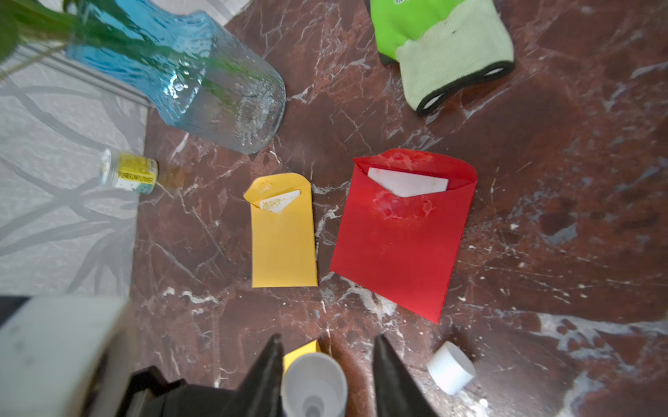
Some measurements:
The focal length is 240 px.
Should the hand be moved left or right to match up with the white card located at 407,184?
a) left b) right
b

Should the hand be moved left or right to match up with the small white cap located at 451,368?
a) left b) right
b

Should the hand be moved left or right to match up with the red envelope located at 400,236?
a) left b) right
b

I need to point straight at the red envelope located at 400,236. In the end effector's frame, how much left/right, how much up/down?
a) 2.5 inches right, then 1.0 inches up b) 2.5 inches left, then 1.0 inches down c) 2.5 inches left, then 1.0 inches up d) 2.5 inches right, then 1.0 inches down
d

